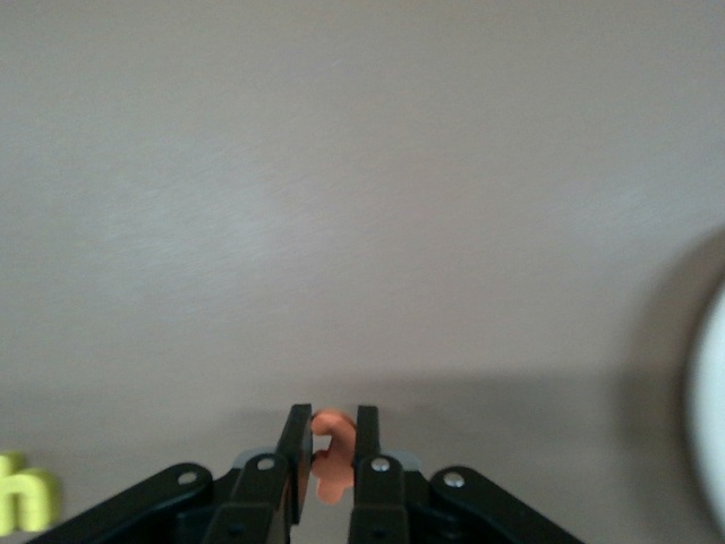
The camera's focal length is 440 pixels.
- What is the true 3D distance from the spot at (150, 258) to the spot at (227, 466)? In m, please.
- About 0.102 m.
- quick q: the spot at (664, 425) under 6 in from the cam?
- nope
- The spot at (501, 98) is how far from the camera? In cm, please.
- 21.2 cm from the camera.
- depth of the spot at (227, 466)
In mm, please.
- About 197 mm.
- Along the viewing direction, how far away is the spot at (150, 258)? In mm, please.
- The depth is 204 mm.
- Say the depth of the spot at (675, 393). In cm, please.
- Looks like 20.0 cm.
